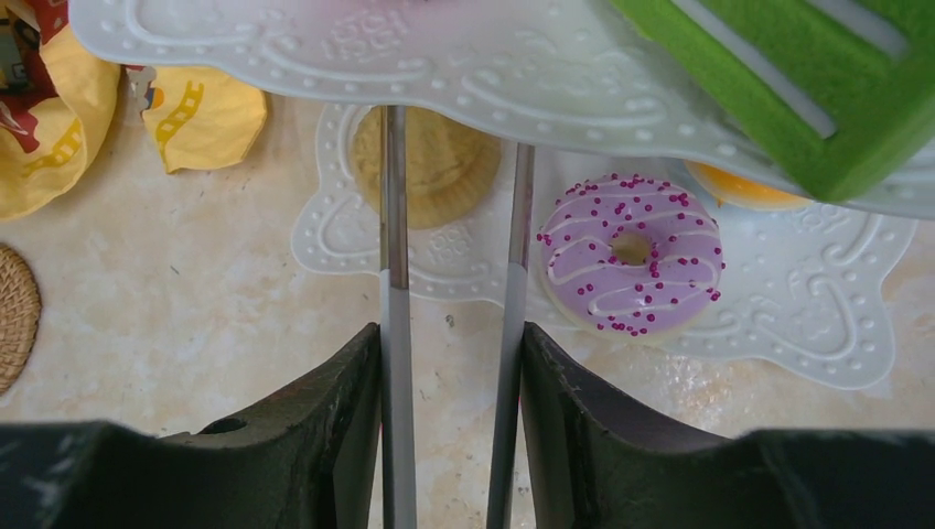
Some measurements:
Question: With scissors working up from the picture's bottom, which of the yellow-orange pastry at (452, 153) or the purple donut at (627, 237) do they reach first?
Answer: the purple donut

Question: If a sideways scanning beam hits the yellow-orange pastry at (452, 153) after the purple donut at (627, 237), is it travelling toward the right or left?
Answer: left

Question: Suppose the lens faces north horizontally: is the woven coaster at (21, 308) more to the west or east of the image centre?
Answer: west

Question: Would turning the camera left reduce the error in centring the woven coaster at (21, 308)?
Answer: yes

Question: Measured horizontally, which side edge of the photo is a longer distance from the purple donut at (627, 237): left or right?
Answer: left

